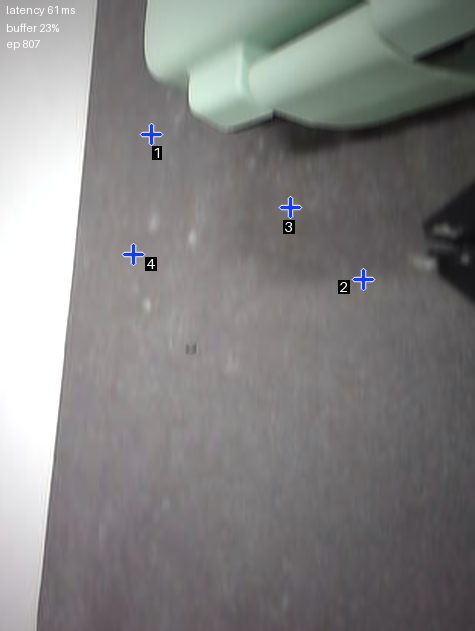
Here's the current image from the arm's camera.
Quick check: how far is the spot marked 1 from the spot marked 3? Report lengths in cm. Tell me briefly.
About 22 cm.

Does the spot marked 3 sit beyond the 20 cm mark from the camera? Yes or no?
yes

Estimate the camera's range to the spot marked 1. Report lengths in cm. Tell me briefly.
Approximately 55 cm.

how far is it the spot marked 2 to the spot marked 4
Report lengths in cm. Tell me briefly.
Just about 29 cm.

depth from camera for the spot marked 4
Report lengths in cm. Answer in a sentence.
Its depth is about 56 cm.

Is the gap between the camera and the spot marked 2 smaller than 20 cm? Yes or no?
no

